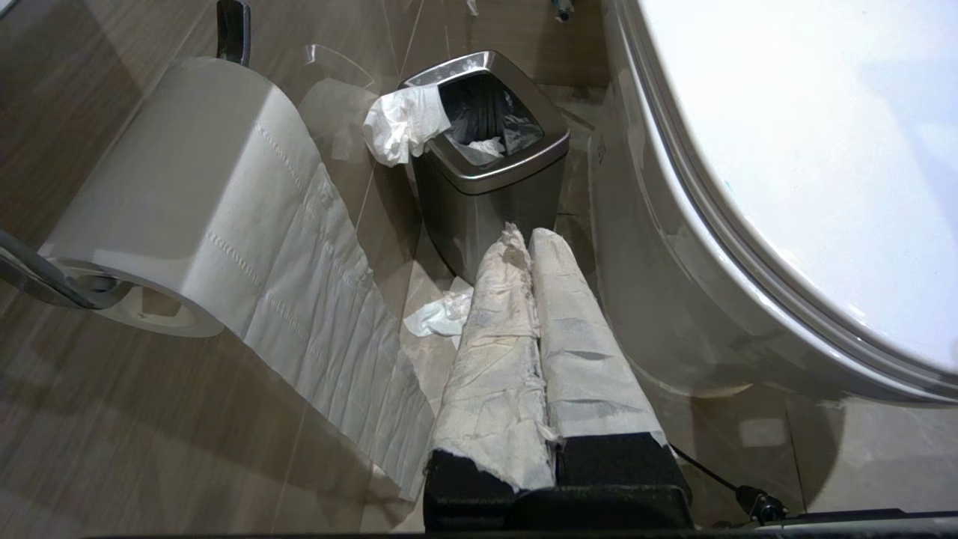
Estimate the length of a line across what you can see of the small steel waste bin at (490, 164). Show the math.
True size ≈ 21.7 cm
Edge pixels: (415, 180), (567, 148)
Size in the image = √((567 - 415)² + (180 - 148)²) = 155 px
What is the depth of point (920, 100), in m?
0.406
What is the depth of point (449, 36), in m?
1.065
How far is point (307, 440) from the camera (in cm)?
48.6
